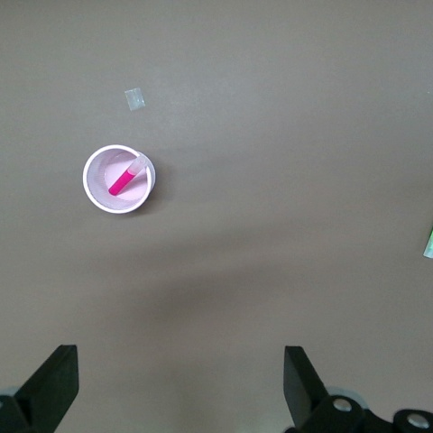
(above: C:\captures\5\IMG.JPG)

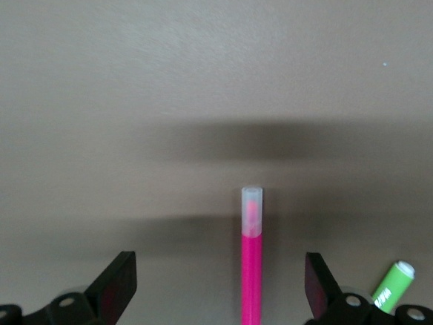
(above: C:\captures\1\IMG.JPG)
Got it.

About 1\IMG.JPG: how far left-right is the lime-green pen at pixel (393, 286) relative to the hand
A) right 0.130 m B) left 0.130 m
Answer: A) right 0.130 m
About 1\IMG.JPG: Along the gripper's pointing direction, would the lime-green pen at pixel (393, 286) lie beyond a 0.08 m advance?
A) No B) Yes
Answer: A) No
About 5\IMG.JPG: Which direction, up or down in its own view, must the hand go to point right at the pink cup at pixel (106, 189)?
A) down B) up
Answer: B) up
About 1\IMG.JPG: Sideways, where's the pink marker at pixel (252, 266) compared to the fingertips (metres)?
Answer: Right 0.020 m
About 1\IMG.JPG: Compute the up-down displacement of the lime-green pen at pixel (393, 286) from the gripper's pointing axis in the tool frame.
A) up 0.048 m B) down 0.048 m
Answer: B) down 0.048 m
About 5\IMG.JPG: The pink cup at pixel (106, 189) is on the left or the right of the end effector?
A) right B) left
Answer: B) left
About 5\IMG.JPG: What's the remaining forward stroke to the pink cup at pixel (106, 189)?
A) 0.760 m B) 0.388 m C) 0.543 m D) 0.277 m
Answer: B) 0.388 m
